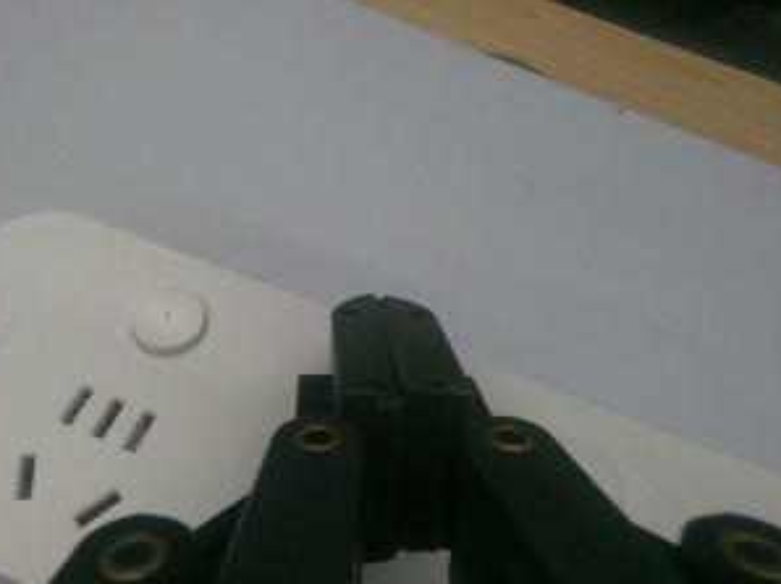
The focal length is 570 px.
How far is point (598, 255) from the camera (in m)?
0.177
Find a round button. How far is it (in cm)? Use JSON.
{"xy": [169, 315], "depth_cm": 11.1}
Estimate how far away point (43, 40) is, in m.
0.203
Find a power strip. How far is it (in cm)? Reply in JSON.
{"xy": [69, 401], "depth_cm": 10.2}
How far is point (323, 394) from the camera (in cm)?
8.5
